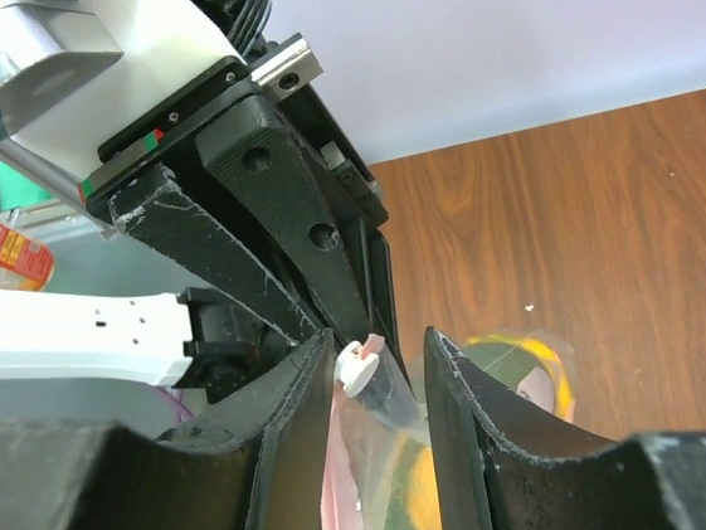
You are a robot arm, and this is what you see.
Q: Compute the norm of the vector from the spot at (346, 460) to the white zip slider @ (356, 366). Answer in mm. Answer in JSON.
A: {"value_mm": 36}
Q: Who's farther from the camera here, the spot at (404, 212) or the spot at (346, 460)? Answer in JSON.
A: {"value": "spot at (404, 212)"}
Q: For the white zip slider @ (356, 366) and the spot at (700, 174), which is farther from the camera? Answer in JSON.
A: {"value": "spot at (700, 174)"}
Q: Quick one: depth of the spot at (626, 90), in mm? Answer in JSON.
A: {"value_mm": 553}
